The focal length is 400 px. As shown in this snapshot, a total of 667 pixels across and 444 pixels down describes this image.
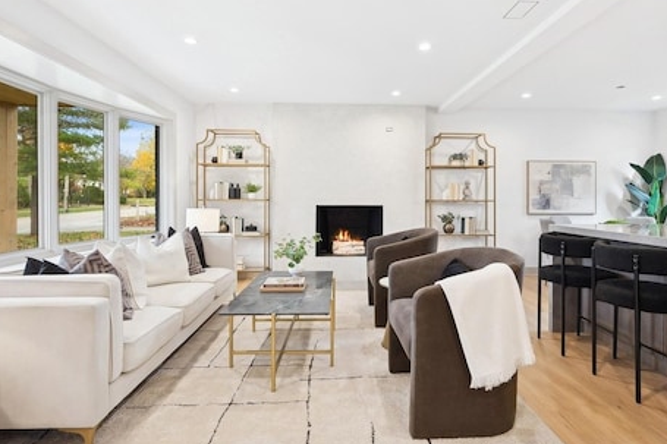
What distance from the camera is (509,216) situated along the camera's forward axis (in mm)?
6086

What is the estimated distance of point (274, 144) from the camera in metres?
5.73

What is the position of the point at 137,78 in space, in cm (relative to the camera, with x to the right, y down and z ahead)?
(-205, -151, 421)

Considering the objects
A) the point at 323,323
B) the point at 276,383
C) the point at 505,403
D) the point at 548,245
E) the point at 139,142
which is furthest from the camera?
the point at 139,142

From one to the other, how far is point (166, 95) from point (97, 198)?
1.46 m

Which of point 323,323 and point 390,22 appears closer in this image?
point 390,22

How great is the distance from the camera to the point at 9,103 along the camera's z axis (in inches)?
138

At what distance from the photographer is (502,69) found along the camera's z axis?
12.6 ft

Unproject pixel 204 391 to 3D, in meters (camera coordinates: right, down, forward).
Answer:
(-0.78, 1.03, 2.54)

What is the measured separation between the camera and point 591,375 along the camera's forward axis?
2671 mm

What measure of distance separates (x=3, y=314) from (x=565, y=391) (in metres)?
3.05

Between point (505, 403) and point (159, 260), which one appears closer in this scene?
point (505, 403)

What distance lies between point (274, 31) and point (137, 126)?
9.04 feet

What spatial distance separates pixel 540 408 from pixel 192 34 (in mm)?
3669

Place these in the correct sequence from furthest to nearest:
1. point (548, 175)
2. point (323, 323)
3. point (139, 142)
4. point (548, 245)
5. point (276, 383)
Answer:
1. point (548, 175)
2. point (139, 142)
3. point (323, 323)
4. point (548, 245)
5. point (276, 383)

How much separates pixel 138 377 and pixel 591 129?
675cm

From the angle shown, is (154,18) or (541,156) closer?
(154,18)

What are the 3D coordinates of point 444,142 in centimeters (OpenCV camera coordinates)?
(173, -123, 608)

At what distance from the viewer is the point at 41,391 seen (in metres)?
1.92

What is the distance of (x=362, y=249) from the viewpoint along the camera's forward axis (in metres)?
5.89

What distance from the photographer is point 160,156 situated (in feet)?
17.6

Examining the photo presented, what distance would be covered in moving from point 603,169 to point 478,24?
4453 mm

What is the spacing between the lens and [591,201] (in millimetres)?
6092
